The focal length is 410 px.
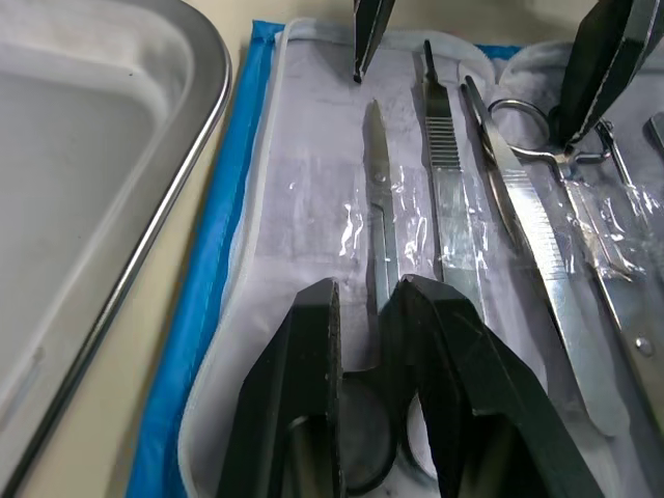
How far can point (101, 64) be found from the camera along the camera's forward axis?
0.144 m

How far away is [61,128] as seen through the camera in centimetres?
13.4

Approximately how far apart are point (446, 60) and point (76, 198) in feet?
0.452

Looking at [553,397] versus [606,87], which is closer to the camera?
[553,397]

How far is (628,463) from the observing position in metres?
0.090

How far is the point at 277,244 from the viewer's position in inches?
4.40

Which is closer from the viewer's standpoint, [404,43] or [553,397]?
[553,397]

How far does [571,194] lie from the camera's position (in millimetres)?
126

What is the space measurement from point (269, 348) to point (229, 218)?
0.052m

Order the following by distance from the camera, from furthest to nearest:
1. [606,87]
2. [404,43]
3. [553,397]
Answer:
[404,43]
[606,87]
[553,397]

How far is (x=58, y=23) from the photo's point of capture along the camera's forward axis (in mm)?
140

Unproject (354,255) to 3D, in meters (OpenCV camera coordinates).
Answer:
(0.006, 0.002, 0.112)

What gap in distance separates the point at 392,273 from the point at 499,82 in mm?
96

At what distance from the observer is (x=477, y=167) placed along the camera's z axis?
0.132 m

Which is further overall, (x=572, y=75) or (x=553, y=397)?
(x=572, y=75)

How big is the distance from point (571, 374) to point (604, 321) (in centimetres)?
2.0

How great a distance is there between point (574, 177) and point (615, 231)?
2.1cm

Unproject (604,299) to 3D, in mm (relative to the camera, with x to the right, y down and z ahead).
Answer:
(74, 14, 110)

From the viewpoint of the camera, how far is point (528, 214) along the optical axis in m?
0.119

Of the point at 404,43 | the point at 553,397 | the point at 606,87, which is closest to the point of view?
the point at 553,397

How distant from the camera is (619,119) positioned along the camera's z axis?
150 millimetres

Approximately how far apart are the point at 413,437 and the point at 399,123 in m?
0.098

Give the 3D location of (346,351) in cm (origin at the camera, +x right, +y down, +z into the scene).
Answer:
(0.3, 2.4, 9.7)
